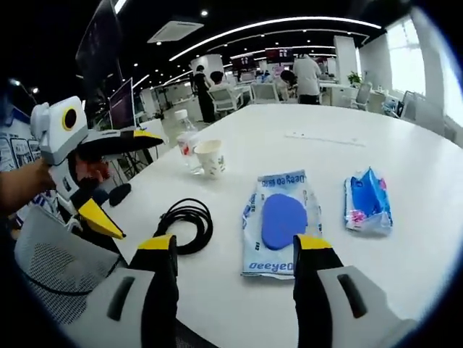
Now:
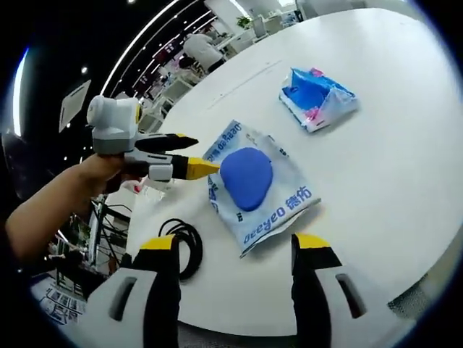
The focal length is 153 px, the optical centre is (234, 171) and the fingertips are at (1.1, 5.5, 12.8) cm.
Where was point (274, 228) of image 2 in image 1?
[279, 273]
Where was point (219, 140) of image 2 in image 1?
[282, 176]
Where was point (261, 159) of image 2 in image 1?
[301, 218]
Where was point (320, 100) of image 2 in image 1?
[369, 211]
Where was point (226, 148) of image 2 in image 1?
[281, 186]
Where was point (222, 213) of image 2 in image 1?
[245, 232]
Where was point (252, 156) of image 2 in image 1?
[296, 210]
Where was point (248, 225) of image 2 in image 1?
[260, 257]
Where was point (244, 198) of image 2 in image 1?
[269, 235]
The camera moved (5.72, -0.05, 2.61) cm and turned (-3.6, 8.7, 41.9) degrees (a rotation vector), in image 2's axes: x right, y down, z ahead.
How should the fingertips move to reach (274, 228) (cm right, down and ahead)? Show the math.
In image 1: (279, 273)
Lens distortion: too large to triangulate
Depth by eye ≈ 14.5 cm
Right of the camera ≈ 4.1 cm
Down from the camera ≈ 5.8 cm
From the fingertips = (right, down, depth) - fingertips = (4.1, 5.8, 14.5) - (1.1, 5.5, 12.8) = (3.0, 0.3, 1.7) cm
Between the fingers? no
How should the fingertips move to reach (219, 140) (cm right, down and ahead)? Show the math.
In image 1: (282, 176)
Lens distortion: too large to triangulate
Depth by eye ≈ 28.8 cm
Right of the camera ≈ -2.9 cm
Down from the camera ≈ -6.0 cm
From the fingertips = (right, down, depth) - fingertips = (-2.9, -6.0, 28.8) - (1.1, 5.5, 12.8) = (-4.0, -11.5, 16.0) cm
Between the fingers? no
